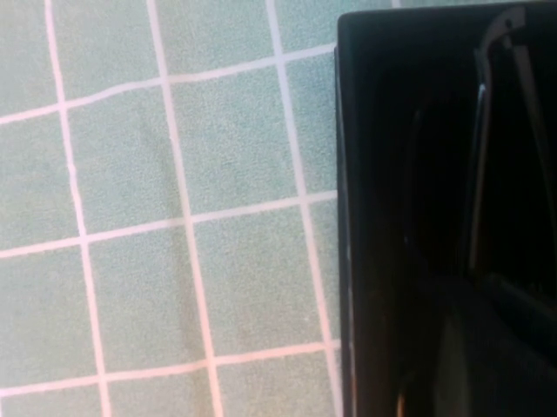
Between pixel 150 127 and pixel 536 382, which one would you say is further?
pixel 150 127

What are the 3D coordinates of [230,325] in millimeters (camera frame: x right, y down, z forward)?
(-14, 37, 173)

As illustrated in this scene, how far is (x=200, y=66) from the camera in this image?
0.179 m

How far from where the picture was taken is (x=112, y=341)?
0.179 meters

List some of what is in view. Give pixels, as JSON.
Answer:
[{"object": "glasses", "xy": [482, 165]}]

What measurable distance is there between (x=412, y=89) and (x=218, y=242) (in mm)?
79

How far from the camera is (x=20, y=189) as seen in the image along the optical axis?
18.6 cm

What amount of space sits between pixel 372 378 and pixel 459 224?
4.4 centimetres

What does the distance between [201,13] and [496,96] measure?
0.101 m

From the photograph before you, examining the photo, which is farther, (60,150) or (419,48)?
(60,150)

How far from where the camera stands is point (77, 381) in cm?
18.0

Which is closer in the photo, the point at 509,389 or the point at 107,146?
the point at 509,389

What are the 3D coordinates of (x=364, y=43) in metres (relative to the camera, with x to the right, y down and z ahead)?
(0.024, -0.045, 0.137)

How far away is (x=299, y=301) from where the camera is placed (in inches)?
6.71

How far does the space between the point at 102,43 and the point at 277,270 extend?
10.0cm

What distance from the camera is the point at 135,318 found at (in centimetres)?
17.7

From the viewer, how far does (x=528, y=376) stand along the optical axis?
7.4 cm

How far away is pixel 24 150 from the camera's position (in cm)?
18.7
